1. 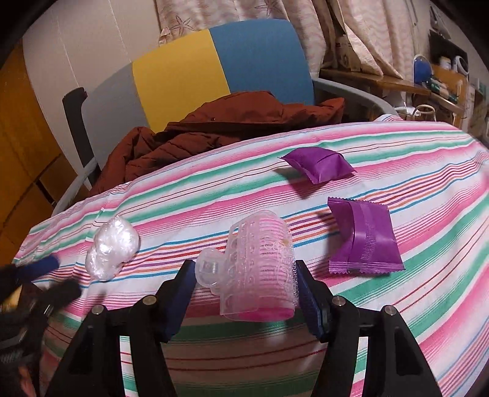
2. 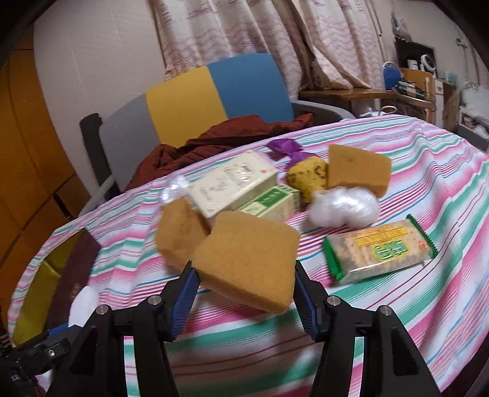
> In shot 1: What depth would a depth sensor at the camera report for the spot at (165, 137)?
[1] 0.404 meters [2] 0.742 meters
[1] 0.404 meters
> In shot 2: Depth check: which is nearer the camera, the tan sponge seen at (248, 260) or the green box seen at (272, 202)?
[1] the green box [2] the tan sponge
[2] the tan sponge
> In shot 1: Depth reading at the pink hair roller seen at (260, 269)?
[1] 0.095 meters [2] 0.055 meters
[1] 0.095 meters
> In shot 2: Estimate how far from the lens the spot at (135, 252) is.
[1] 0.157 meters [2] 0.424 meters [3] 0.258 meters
[3] 0.258 meters
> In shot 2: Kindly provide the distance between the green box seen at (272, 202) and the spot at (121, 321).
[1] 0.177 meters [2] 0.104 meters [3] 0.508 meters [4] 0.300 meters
[1] 0.177 meters
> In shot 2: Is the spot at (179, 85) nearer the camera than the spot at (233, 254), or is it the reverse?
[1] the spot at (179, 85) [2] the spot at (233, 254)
[2] the spot at (233, 254)
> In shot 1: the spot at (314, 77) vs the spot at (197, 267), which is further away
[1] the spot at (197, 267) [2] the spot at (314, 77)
[2] the spot at (314, 77)
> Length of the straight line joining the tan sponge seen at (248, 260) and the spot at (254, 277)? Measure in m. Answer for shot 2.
0.012 meters
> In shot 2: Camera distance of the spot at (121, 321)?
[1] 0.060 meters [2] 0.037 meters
[1] 0.060 meters
